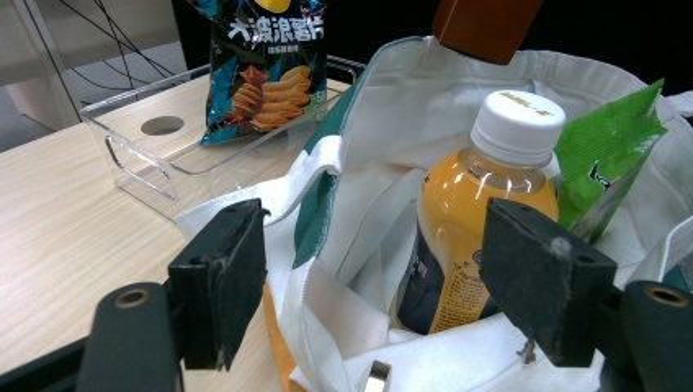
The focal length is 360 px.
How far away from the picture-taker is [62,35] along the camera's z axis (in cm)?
126.5

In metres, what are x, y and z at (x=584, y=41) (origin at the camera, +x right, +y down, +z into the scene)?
(0.476, -0.311, 0.705)

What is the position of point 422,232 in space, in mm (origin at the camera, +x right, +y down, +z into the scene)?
(36, 17, 168)

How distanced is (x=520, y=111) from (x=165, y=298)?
0.408ft

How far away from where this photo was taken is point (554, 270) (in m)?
0.070

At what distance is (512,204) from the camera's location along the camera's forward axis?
9.3 centimetres

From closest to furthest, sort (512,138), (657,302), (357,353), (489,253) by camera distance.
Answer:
(657,302) → (489,253) → (512,138) → (357,353)

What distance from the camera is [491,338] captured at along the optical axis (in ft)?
0.553

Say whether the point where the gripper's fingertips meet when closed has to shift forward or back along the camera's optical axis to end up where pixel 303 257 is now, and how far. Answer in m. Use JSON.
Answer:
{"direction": "forward", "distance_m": 0.035}

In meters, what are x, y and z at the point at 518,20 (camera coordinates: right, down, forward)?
(0.102, -0.105, 0.209)

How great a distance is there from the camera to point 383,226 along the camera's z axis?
304mm

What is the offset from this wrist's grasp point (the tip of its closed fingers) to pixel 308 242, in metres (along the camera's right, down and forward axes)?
(-0.026, 0.012, 0.040)

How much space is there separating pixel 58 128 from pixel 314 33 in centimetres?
167.1

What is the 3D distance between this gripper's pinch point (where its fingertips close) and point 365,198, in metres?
0.207

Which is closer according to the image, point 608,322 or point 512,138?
point 608,322

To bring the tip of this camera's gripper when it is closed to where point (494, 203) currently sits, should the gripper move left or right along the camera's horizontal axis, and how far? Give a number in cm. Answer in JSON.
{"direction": "right", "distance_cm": 3.0}

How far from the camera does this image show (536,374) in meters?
0.155

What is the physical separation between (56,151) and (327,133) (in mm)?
361

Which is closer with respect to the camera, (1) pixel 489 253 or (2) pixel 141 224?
(1) pixel 489 253

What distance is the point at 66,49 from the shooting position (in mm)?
1295

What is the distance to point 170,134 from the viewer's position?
416mm

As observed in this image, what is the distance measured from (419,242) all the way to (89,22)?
1641 mm

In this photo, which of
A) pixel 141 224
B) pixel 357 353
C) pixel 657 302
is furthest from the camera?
pixel 141 224

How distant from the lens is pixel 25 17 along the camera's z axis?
1.170m

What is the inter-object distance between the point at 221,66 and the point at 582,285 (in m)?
0.347

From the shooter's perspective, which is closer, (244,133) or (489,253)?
(489,253)

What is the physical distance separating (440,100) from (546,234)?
9.61 inches
